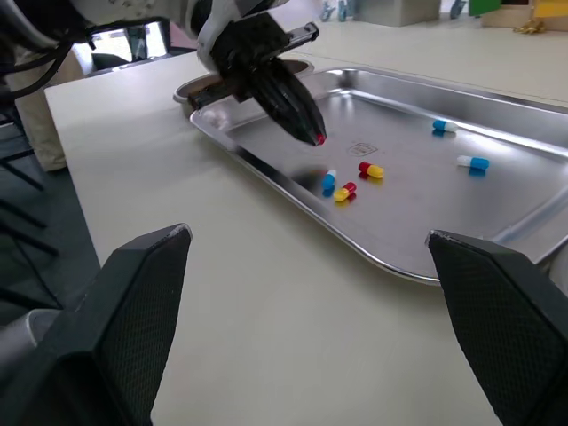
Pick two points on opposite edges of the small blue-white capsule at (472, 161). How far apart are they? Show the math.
True span ≈ 2.0 cm
Edges: (457, 159), (488, 165)
Span in the image = √((488 - 457)² + (165 - 159)²) = 32 px
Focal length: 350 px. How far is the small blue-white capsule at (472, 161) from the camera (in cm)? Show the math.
Depth = focal length × true span / span in the image = 350 × 2.0 / 32 = 21.9 cm
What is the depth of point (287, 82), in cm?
25.8
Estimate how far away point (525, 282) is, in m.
0.07
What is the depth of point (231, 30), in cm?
24.5
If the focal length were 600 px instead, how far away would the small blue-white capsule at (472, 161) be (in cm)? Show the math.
Depth = focal length × true span / span in the image = 600 × 2.0 / 32 = 37.5 cm
